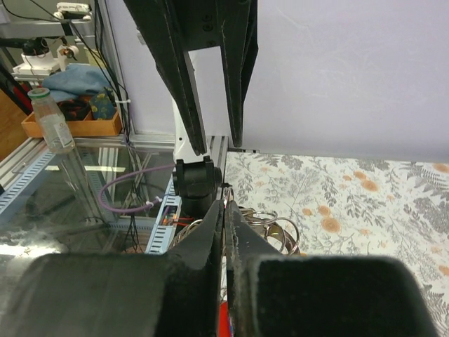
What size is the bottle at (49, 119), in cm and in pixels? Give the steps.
Actual size: about 17.2 cm
Endpoints: (37, 88), (64, 153)
Size in the image = sqrt((64 - 37)^2 + (153 - 88)^2) = 70 px
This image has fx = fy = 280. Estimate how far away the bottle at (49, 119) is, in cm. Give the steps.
Depth = focal length * actual size / size in the image = 280 * 17.2 / 70 = 68.8 cm
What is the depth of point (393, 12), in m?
0.592
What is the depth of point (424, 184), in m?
0.674
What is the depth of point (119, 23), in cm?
63.8
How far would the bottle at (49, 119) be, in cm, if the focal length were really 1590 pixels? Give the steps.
Depth = focal length * actual size / size in the image = 1590 * 17.2 / 70 = 390.7 cm
